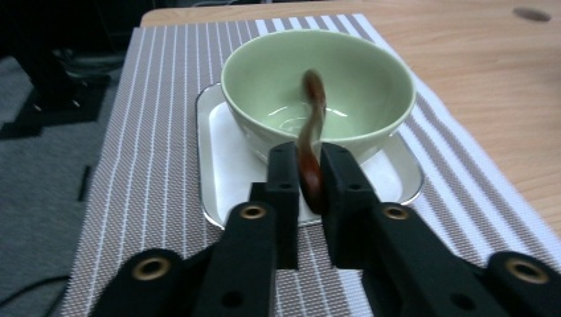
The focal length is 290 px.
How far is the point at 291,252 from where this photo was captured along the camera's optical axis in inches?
3.22

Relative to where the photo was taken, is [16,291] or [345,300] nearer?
[345,300]

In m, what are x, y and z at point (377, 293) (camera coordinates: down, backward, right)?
(0.033, -0.068, 0.024)

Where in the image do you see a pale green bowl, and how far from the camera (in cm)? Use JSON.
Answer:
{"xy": [364, 91], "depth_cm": 22.9}

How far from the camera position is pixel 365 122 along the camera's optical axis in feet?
0.758

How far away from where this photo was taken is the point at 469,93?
0.288 meters

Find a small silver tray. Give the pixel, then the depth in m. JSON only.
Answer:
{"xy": [218, 172], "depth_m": 0.212}

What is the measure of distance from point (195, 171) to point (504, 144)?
0.848ft

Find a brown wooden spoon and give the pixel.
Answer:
(311, 124)

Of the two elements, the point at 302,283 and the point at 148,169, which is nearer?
the point at 302,283

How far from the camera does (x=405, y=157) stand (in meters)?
0.210

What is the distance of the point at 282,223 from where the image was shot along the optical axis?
0.079 meters

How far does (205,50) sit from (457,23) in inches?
13.44

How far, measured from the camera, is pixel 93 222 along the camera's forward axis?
18.6 cm

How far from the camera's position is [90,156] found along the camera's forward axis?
39.49 inches

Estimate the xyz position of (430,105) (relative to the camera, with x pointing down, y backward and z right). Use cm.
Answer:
(-5.1, -27.2, 14.5)

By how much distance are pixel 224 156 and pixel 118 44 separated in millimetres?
1431

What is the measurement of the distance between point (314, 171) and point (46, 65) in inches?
51.89

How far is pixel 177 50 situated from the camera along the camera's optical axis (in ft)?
1.060

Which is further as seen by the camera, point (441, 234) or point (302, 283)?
point (441, 234)
